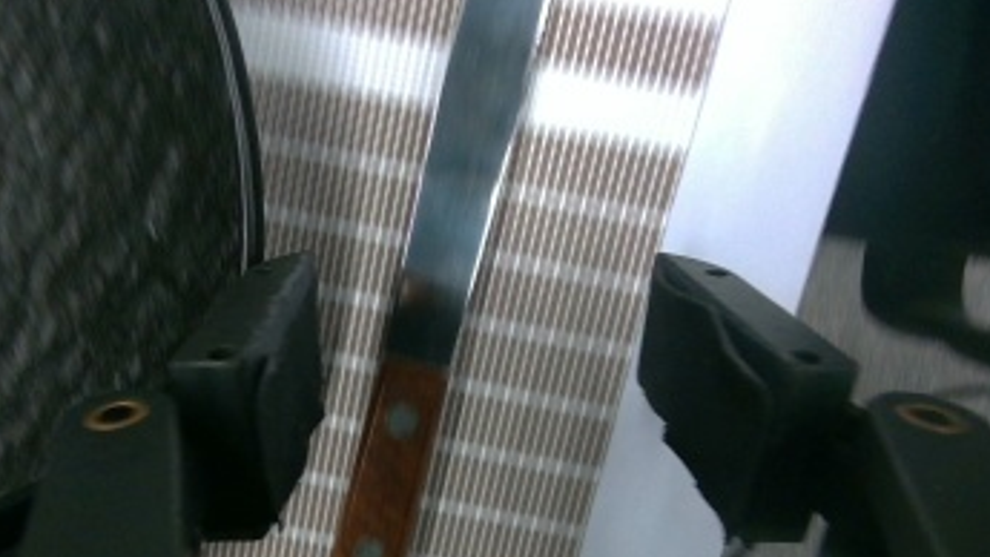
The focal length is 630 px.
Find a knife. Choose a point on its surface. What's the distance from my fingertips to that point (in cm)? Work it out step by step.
Where the fingertips would meet: at (494, 335), depth: about 11.2 cm
Knife: at (483, 93), depth: about 11.2 cm
Ahead = object depth - fingertip depth = 11.2 - 11.2 = 0.0 cm
Right of the fingertips: about -0.2 cm
Down from the fingertips: about -4.4 cm
Total distance = sqrt(ahead^2 + right^2 + down^2) = sqrt(0.0^2 + (-0.2)^2 + (-4.4)^2) = 4.4 cm
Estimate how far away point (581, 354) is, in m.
0.12
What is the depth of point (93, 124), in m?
0.11
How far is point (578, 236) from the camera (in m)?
0.12
